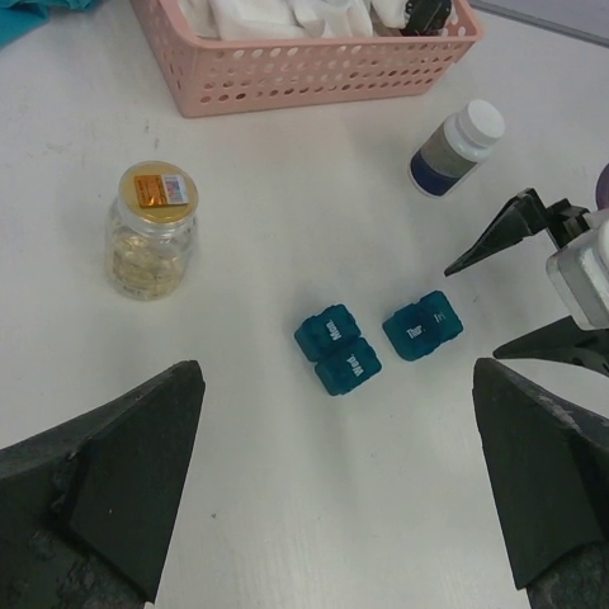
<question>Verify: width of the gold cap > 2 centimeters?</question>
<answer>Yes.</answer>
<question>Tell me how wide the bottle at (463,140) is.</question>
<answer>I'd put it at 4.6 centimeters.</answer>
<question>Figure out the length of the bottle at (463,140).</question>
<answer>Looks like 9.3 centimeters.</answer>
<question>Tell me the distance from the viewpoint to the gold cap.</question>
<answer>25.6 centimeters or so.</answer>
